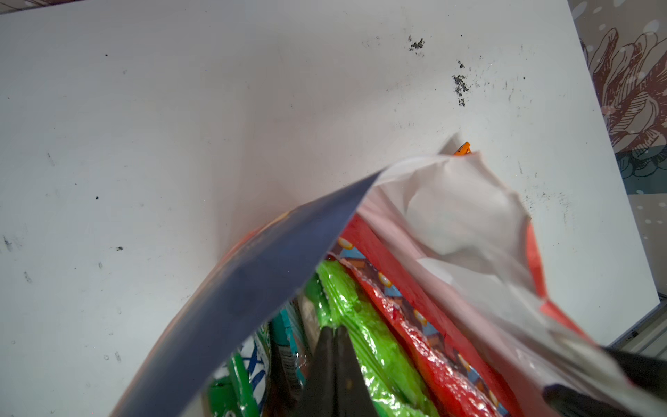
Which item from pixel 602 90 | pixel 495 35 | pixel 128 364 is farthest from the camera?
pixel 602 90

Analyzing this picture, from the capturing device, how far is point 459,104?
0.366 m

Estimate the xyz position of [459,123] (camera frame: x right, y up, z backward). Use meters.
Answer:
(0.198, 0.116, -0.364)

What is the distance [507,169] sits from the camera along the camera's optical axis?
38.1 cm

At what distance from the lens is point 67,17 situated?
10.18 inches

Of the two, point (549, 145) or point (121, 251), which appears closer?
point (121, 251)

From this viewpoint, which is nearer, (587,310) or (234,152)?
(234,152)

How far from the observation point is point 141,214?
265 millimetres

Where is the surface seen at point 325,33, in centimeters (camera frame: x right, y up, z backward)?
(-0.9, 22.0, -32.4)

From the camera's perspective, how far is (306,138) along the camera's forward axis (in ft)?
1.021

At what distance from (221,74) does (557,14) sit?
23.02 inches

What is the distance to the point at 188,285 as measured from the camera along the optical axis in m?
0.273

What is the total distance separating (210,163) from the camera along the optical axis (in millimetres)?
284

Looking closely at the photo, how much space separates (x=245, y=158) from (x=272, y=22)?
0.173 metres

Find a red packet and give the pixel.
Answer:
[415, 325]

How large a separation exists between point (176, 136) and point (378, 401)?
31.0 centimetres

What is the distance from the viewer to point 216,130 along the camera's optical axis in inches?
11.31

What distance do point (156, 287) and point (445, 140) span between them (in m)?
0.422

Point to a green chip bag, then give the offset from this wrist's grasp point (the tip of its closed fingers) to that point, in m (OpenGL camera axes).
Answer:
(360, 325), offset (0.016, -0.008, -0.026)
